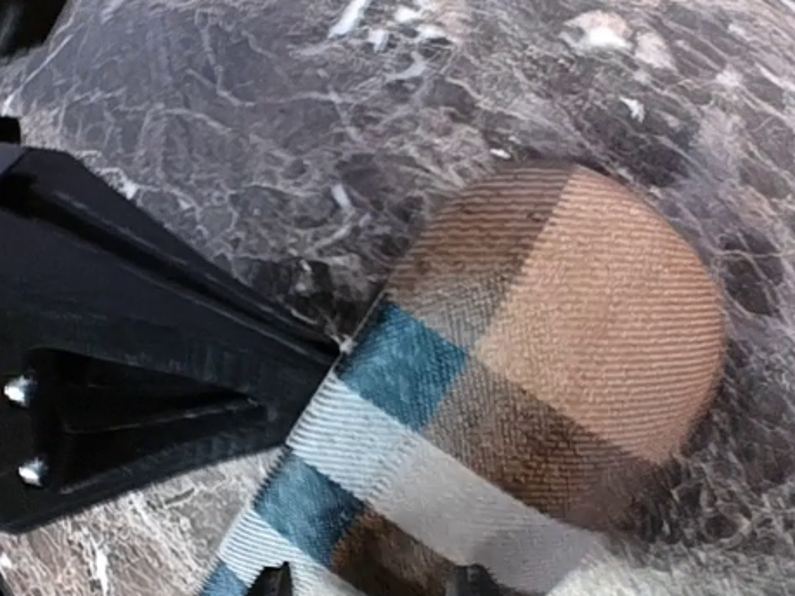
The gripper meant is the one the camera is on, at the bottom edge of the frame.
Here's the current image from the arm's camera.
lateral and vertical end effector move to the plaid lid at pixel (560,342) - Right 3 centimeters, up 4 centimeters
